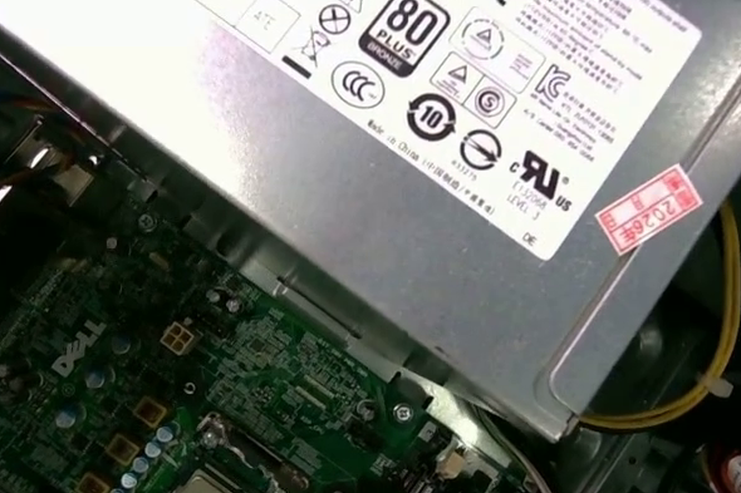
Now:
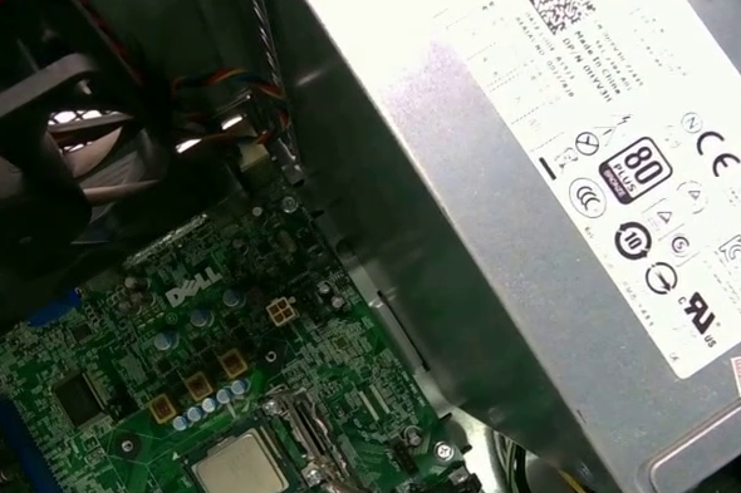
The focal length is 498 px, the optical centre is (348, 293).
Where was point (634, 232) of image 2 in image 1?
[430, 106]
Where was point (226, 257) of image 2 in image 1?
[103, 303]
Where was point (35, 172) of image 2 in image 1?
out of view
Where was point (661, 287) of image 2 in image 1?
[484, 161]
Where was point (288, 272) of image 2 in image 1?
[174, 294]
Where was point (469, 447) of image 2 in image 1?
[429, 398]
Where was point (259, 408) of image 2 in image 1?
[198, 445]
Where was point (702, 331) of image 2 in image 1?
[551, 195]
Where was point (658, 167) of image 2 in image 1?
[431, 17]
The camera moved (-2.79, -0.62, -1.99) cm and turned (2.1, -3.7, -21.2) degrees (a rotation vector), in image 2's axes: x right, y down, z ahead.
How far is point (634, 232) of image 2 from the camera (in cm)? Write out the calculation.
Same point in image 1: (430, 106)
Lens distortion: small
With the camera's turn undone = (430, 106) rotated by (-2.1, 3.7, 21.2) degrees = (521, 171)
Shift in x = 521 − 634 = -113 px
Pixels from centre = 521 − 348 = 173 px
Depth = (focal length × move right − pixels from centre × move ahead) ÷ shift = (498 × (-2.79) − 173 × (-1.99)) ÷ (-113) = (-1389.42 − (-344.27)) ÷ (-113) = -1045.15 ÷ (-113) = 9.2 cm
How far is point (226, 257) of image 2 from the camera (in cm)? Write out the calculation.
Same point in image 1: (103, 303)
Lens distortion: small
With the camera's turn undone = (103, 303) rotated by (-2.1, 3.7, 21.2) degrees = (151, 239)
Shift in x = 151 − 226 = -75 px
Pixels from centre = 151 − 348 = -197 px
Depth = (focal length × move right − pixels from centre × move ahead) ÷ shift = (498 × (-2.79) − (-197) × (-1.99)) ÷ (-75) = (-1389.42 − 392.03) ÷ (-75) = -1781.45 ÷ (-75) = 23.8 cm
